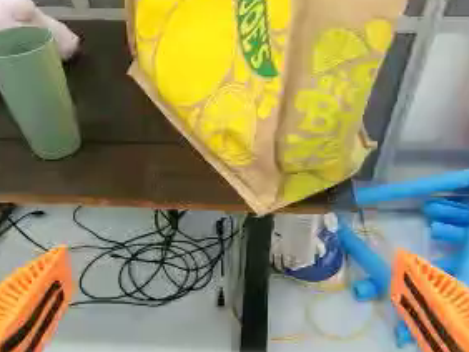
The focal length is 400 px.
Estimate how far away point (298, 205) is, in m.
0.50
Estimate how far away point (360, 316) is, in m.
1.05
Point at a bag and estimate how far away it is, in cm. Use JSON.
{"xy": [263, 12], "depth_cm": 46.3}
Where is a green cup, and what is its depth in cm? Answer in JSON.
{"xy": [12, 60], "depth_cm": 45.3}
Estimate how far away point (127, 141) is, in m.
0.60
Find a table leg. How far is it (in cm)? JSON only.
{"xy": [256, 228], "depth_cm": 81.1}
